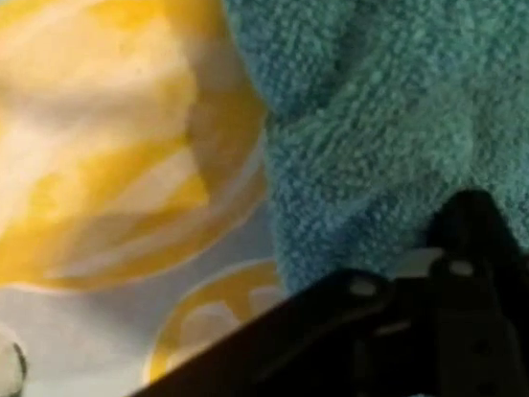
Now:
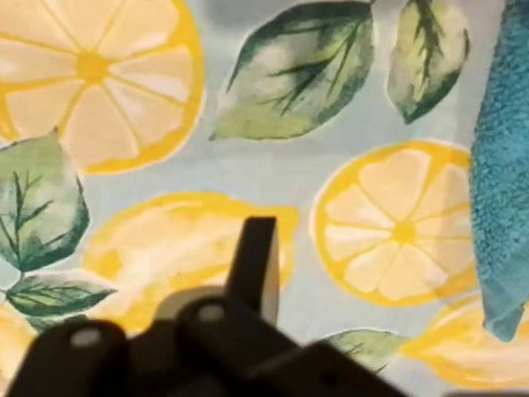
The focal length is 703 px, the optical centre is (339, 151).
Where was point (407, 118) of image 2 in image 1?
out of view
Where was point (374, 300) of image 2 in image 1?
out of view
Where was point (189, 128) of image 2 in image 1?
out of view
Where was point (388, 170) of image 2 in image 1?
out of view
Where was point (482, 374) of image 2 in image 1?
out of view
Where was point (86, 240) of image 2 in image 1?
out of view
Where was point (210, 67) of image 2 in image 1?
out of view
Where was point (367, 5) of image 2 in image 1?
out of view
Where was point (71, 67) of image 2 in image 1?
out of view
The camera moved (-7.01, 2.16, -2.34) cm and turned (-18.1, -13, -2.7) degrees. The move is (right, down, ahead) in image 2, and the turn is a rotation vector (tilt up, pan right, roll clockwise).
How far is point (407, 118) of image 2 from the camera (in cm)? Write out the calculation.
Same point in image 1: out of view, so can't triangulate
Depth ≈ 21.4 cm
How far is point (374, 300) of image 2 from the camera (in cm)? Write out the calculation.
Same point in image 1: out of view, so can't triangulate
Depth ≈ 26.9 cm
